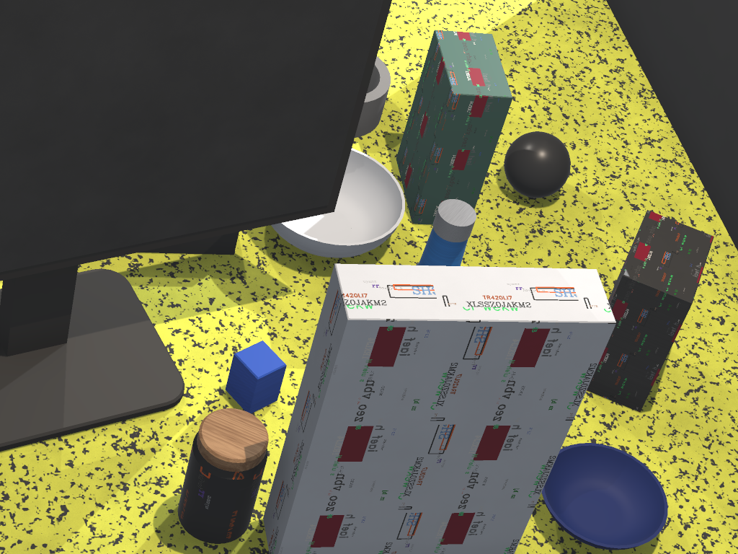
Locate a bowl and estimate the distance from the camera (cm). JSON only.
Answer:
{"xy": [605, 497], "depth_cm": 164.7}

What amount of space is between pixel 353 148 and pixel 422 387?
1.662ft

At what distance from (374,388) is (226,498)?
0.605ft

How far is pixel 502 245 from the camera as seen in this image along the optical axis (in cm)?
185.9

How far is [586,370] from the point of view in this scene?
55.16 inches

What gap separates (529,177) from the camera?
187.7 centimetres

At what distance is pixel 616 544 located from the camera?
1.603m

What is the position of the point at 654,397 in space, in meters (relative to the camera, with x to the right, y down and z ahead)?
(0.268, 0.113, 1.754)

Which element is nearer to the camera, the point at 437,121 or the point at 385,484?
the point at 385,484

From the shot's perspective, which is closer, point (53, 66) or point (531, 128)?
point (53, 66)

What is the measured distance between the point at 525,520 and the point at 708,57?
2.170 feet

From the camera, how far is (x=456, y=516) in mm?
1508

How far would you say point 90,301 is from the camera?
1673mm

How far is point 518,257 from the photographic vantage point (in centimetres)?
185.2

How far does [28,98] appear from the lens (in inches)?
54.69

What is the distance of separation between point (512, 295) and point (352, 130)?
29.5 cm

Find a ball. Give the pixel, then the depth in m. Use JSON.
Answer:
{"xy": [537, 164], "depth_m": 1.872}

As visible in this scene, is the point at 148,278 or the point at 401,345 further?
the point at 148,278

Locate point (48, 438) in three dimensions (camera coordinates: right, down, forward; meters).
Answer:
(-0.268, 0.135, 1.563)
